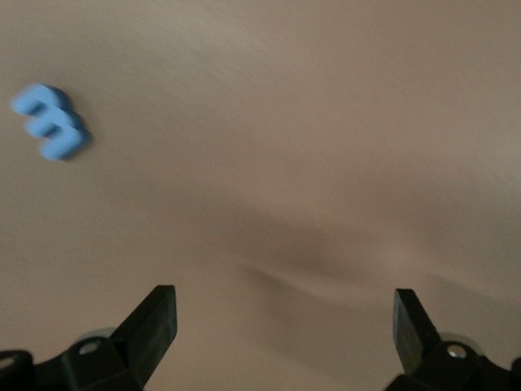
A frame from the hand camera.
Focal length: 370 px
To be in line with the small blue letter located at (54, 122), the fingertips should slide 122 millimeters to the left.
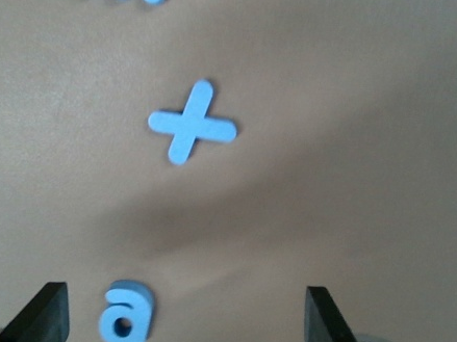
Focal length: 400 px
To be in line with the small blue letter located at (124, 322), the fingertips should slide 35 millimeters to the left.
